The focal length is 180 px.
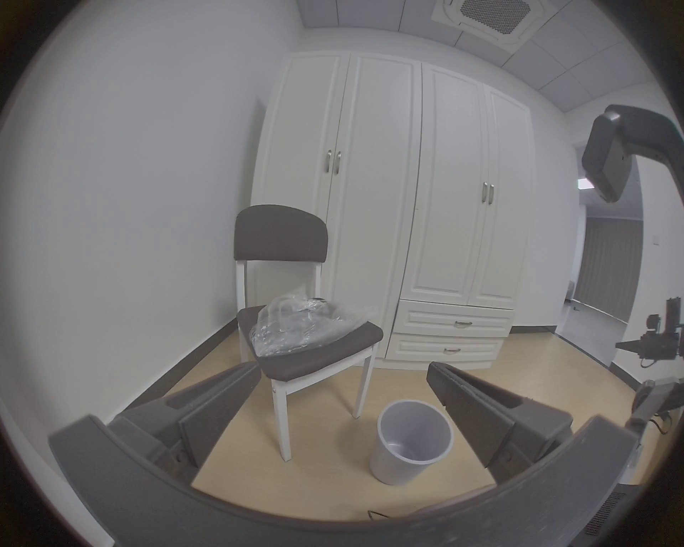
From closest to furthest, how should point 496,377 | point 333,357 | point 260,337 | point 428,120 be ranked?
1. point 260,337
2. point 333,357
3. point 428,120
4. point 496,377

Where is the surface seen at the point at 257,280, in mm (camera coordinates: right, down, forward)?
(-437, 30, 912)

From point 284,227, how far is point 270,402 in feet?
2.426

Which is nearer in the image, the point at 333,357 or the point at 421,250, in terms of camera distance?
the point at 333,357

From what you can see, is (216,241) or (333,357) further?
(216,241)

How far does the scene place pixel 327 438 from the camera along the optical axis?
1.796 ft

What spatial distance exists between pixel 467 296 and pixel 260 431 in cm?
113.9

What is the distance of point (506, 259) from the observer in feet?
2.657

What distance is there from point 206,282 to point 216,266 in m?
0.119

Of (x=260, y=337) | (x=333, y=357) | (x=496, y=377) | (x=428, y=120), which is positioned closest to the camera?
(x=260, y=337)

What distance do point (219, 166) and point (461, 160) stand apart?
1.236 meters

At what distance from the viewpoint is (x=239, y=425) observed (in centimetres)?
52.5

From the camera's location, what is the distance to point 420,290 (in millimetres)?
876

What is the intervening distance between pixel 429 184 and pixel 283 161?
70.2 centimetres

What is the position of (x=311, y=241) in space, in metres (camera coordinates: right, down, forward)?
(-0.123, -0.134, 0.745)

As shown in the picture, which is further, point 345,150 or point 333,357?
point 345,150

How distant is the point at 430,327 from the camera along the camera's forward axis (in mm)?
900

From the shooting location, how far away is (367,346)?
0.509 meters

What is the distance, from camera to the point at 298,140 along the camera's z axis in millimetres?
757

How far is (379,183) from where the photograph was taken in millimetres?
782

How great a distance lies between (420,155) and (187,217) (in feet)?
3.636

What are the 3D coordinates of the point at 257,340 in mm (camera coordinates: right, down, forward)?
(-175, 138, 352)

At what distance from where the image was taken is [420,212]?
0.798m
